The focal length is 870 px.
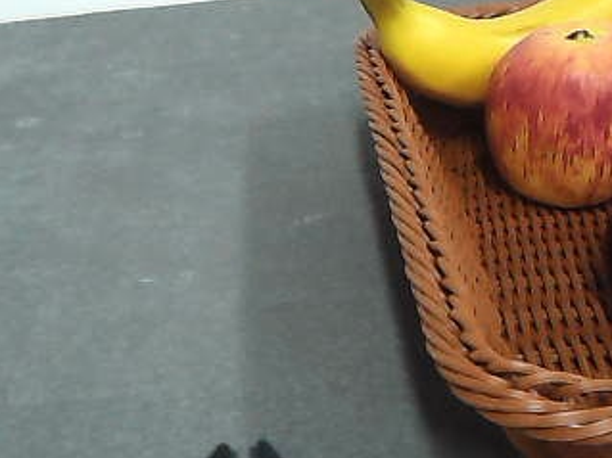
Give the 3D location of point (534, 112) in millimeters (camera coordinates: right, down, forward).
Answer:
(88, -45, 347)

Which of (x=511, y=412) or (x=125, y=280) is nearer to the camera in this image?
(x=511, y=412)

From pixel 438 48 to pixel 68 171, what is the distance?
20.6 cm

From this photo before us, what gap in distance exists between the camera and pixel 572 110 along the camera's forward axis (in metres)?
0.341

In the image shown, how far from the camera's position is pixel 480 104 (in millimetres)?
409

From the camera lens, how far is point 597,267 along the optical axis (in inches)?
13.30

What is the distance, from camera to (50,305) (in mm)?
359

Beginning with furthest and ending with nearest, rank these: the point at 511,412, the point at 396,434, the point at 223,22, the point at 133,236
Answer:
the point at 223,22 > the point at 133,236 > the point at 396,434 > the point at 511,412

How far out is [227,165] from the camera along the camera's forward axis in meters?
0.456

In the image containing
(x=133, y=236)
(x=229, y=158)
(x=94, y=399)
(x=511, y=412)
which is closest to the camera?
(x=511, y=412)

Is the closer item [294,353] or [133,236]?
[294,353]

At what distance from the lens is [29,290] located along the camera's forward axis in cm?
37.0

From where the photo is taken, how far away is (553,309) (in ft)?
1.041

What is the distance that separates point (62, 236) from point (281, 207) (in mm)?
105

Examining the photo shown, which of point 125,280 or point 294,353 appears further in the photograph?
point 125,280

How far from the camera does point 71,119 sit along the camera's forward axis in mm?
524

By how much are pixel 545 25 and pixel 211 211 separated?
168 mm

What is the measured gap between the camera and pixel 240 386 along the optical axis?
0.309 m

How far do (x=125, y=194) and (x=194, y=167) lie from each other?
0.041m

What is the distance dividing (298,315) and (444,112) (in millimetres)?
147

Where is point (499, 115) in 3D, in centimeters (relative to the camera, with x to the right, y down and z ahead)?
(7.8, -4.6, 36.2)

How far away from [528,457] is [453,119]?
218 millimetres

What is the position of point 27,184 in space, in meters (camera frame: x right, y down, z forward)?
(-0.147, -0.024, 0.454)
